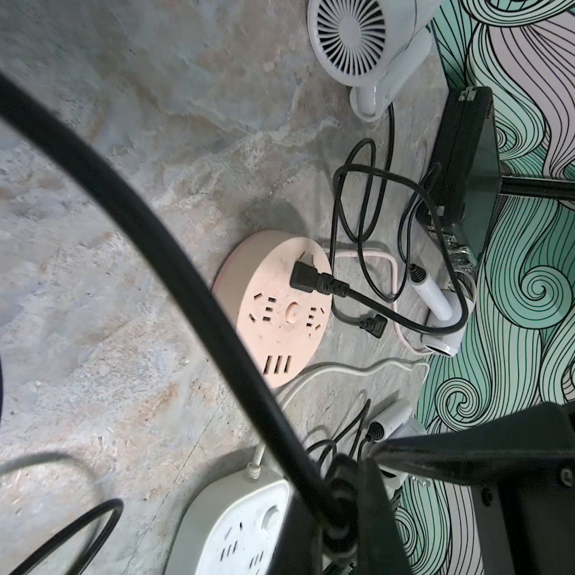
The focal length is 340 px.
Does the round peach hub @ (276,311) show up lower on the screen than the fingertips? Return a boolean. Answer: false
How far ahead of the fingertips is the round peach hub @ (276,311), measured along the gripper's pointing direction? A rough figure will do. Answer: 6 in
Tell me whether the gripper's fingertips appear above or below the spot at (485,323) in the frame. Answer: below
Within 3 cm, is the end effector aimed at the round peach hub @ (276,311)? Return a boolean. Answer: false
